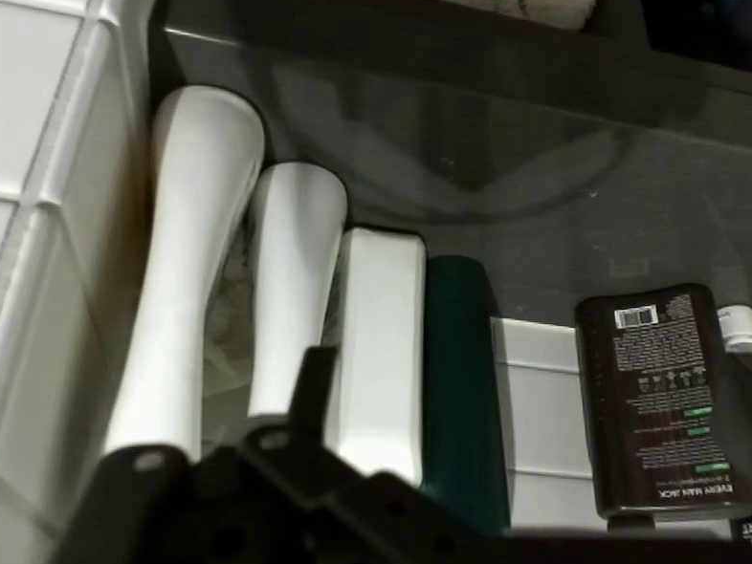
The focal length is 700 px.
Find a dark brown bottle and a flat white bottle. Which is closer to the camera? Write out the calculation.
Dark brown bottle: at (654, 409), depth ≈ 41.2 cm
Flat white bottle: at (381, 341), depth ≈ 35.9 cm
Depths: 35.9 < 41.2
Answer: flat white bottle
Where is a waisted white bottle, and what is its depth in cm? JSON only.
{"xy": [298, 266], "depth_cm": 32.0}
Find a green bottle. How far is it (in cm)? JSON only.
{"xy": [462, 380], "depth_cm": 37.5}
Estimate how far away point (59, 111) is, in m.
0.213
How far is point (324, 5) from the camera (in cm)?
29.1
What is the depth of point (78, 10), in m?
0.232
